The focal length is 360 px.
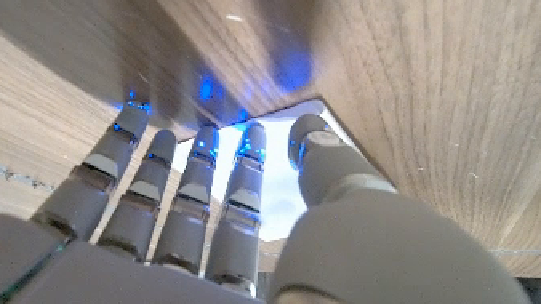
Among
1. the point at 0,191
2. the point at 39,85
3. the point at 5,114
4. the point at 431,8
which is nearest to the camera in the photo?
the point at 431,8

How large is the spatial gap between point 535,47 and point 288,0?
0.09 m

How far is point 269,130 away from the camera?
0.598 feet

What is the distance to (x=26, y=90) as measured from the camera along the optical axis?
156 mm

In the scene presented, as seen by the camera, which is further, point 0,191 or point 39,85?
point 0,191

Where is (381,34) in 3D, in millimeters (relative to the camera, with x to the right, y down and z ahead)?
(36, -36, 134)

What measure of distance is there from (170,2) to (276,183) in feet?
0.38

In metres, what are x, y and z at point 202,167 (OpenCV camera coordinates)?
(-0.027, 0.006, 0.138)

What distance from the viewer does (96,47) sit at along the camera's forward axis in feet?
0.43

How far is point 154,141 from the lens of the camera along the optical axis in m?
0.16

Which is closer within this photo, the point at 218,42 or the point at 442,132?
the point at 218,42

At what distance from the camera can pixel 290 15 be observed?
12.4cm

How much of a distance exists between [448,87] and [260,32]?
8.2cm

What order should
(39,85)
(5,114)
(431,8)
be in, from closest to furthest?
1. (431,8)
2. (39,85)
3. (5,114)

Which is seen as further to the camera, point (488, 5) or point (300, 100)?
point (300, 100)

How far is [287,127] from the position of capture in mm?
180

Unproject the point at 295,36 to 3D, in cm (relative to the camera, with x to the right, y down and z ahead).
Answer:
(0.7, -3.7, 13.2)

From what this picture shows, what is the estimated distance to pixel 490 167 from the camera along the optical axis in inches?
9.06

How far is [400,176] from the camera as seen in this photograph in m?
0.24

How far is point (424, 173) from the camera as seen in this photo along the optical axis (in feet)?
0.79

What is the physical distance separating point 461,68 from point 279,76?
0.07m

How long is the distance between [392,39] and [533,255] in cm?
40.4

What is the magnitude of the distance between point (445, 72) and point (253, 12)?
0.08 meters
